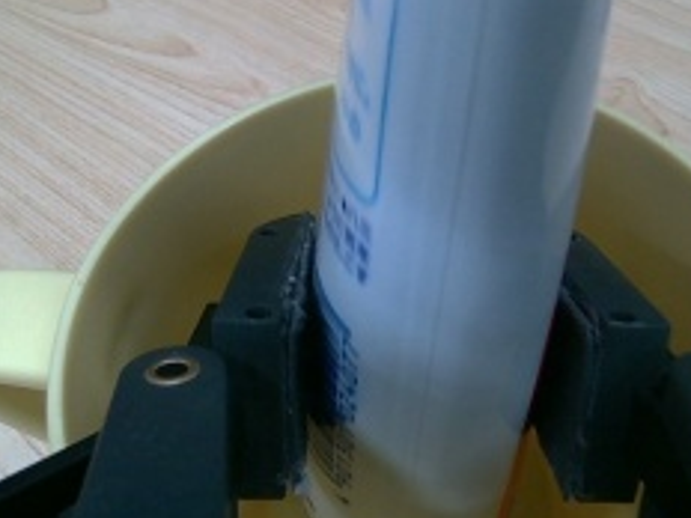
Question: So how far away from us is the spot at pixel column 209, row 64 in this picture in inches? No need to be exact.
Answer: About 10 inches.

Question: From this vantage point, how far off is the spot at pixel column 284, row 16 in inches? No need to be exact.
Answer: About 10 inches.

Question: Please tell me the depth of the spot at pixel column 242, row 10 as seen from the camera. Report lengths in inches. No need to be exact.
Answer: About 10 inches.

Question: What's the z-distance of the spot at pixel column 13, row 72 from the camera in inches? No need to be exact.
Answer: About 10 inches.

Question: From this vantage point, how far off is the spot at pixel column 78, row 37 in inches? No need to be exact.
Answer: About 10 inches.

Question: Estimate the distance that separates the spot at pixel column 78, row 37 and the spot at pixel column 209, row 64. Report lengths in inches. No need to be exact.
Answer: About 2 inches.

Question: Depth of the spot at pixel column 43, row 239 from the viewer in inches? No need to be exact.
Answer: About 8 inches.

